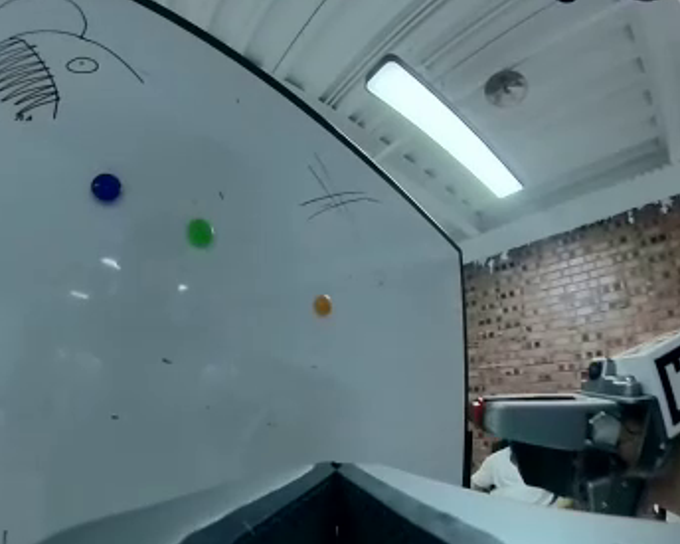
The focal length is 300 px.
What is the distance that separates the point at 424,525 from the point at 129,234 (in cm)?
33.2

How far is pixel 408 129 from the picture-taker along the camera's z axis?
77.34 inches

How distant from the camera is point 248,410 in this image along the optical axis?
12.18 inches

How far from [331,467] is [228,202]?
0.346 m

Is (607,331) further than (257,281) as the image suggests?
Yes

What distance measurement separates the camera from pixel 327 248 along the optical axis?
1.576 ft

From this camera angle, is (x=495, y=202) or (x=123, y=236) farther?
(x=495, y=202)

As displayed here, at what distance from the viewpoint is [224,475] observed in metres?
0.263

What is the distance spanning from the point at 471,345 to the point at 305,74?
2.317 metres

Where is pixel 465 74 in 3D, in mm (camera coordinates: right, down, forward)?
(702, -1149, 1530)

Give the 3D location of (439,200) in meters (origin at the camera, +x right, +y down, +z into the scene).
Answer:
(0.829, -0.610, 2.453)

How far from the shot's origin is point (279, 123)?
0.472m

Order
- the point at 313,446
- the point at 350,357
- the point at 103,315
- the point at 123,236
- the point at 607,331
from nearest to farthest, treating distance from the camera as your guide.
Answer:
the point at 103,315, the point at 123,236, the point at 313,446, the point at 350,357, the point at 607,331

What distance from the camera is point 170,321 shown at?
0.909 feet

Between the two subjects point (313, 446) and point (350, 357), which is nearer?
point (313, 446)

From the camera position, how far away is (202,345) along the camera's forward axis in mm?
295

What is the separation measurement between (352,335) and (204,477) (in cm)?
30.1

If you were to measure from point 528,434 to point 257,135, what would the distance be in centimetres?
48.3

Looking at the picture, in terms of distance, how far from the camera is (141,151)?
295mm

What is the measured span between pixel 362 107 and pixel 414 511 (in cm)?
211.7

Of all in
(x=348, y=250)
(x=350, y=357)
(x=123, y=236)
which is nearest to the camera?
(x=123, y=236)

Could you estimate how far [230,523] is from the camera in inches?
2.13

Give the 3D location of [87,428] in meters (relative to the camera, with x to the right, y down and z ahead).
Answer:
(-0.222, 0.128, 0.190)
